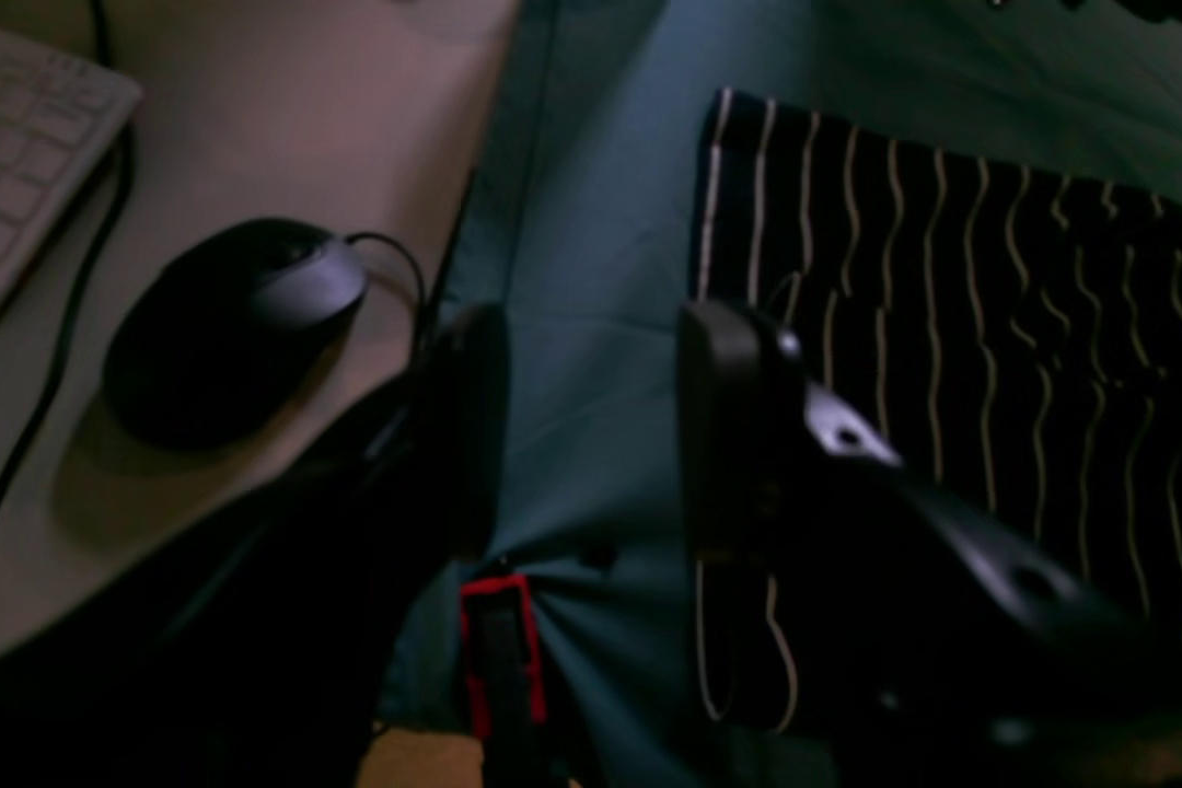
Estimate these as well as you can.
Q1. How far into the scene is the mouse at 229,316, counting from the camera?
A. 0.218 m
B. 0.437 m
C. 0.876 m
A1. A

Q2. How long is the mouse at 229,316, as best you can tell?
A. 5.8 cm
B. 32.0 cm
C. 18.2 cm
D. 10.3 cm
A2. D

